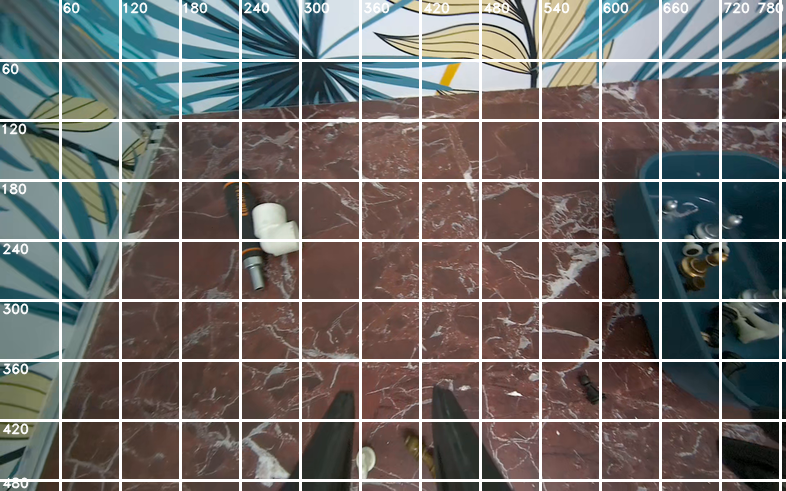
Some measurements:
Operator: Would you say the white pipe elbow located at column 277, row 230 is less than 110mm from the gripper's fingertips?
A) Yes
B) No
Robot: B
